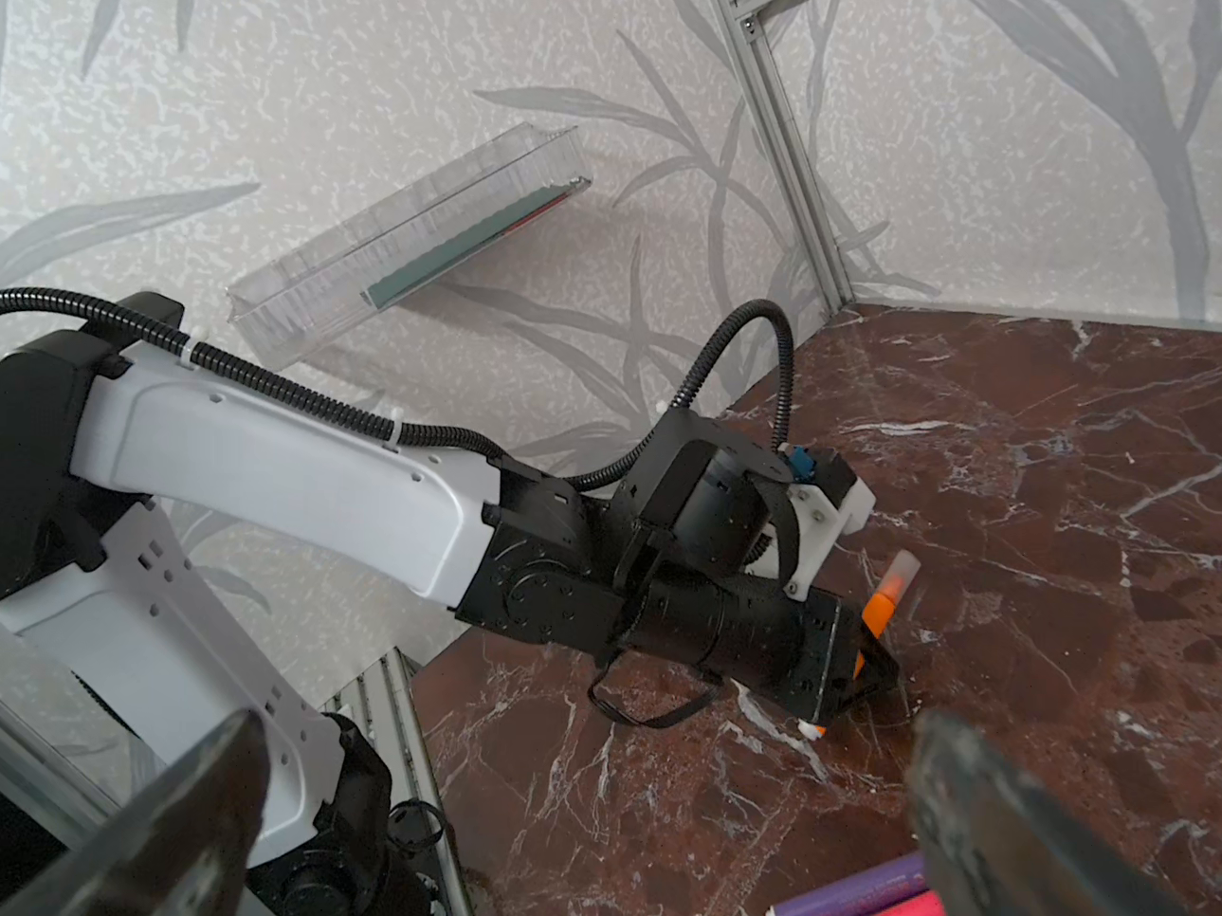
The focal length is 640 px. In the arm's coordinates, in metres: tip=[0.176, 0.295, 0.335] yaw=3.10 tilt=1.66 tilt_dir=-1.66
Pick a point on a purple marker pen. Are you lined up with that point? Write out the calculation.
Purple marker pen: pixel (887, 883)
Where the gripper would land if lowered straight down: below the image
Gap right in the image: about 0.016 m
Gap up in the image: about 0.146 m
Image right, in the arm's axes = (cos(yaw), sin(yaw)) = (cos(3.10), sin(3.10)) = (-0.999, 0.042)
Image up, in the arm's axes = (-sin(yaw), cos(yaw)) = (-0.042, -0.999)
Move = gap right * image right + gap up * image up = 0.016 * (-0.999, 0.042) + 0.146 * (-0.042, -0.999) = (-0.022, -0.145) m
Target = tip + move = (0.176, 0.295) + (-0.022, -0.145) = (0.154, 0.150) m
Distance to move = sqrt((-0.022)^2 + (-0.145)^2) = 0.147 m
Lined up (within 0.02 m)? 0.147 >= 0.02, so no
